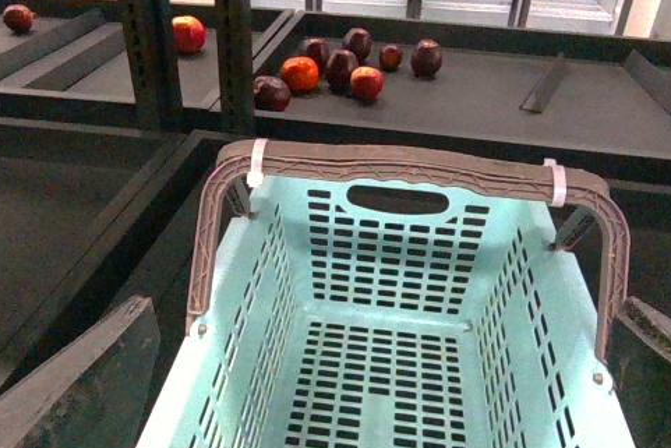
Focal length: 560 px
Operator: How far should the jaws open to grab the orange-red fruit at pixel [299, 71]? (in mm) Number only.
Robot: 88
